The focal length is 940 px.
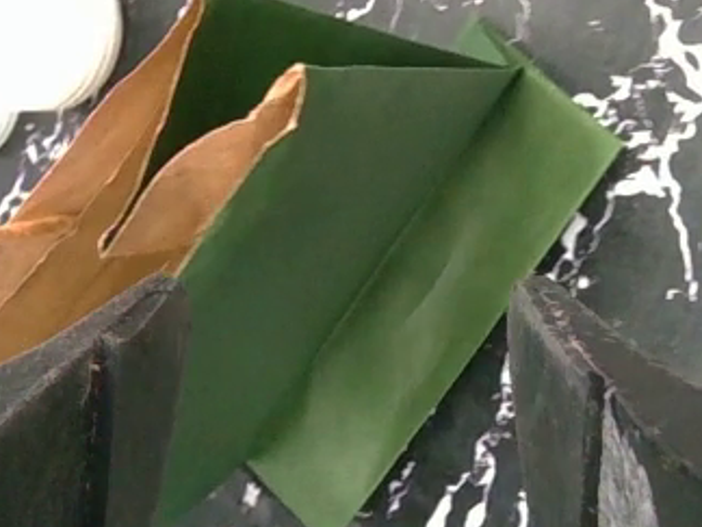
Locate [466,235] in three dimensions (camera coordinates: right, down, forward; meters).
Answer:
(0.047, -0.012, 0.378)

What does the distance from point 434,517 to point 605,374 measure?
328mm

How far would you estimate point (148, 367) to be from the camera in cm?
13.0

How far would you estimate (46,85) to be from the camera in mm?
520

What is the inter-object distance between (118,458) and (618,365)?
0.196 ft

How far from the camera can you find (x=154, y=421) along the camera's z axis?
0.443 ft

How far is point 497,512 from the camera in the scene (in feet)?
1.297

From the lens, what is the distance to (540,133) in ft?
1.176

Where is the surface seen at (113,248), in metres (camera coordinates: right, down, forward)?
(-0.045, -0.003, 0.181)

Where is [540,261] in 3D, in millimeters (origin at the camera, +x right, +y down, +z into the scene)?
(77, -1, 381)

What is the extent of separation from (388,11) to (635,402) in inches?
13.99

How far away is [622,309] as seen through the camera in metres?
0.361

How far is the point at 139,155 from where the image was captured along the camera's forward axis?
0.179 m

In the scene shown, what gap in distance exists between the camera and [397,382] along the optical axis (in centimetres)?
40.0

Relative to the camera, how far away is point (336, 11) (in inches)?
17.29

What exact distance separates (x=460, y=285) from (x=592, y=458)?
29.2 cm

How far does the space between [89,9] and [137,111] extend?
36.1 cm

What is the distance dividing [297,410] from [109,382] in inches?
12.57
